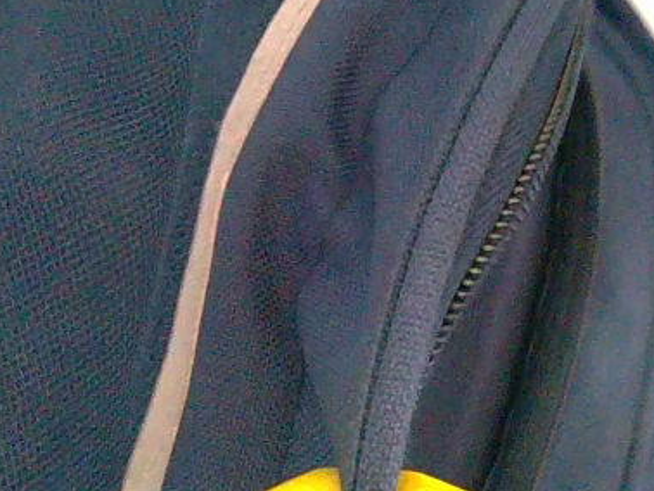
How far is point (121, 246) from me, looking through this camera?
15.6 centimeters
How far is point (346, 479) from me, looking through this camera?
7.9 centimeters
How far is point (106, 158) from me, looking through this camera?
15.9 centimeters
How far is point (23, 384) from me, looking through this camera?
14.6 centimeters
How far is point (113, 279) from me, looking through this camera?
15.4 centimeters
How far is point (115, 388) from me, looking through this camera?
15.1 centimeters
